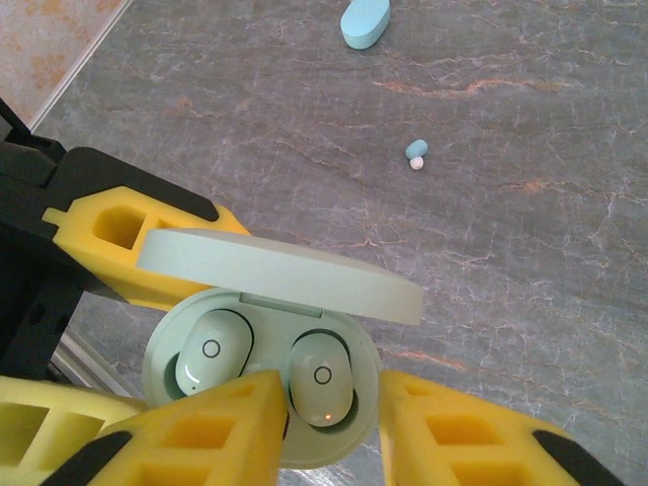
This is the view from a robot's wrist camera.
Seen from the camera, the case at (157, 349) lies at a depth of ten centimetres.
From the lens, the spot at (240, 371) is about nine centimetres away.
Measured in 3D, the distance from the spot at (619, 432) to the case at (157, 349) is thirty-four centimetres.
The spot at (587, 310) and the spot at (391, 157) are twenty-one centimetres apart.
From where the picture was taken, the spot at (65, 412) is about eight centimetres away.
In camera coordinates, the spot at (587, 310) has a depth of thirty-one centimetres.
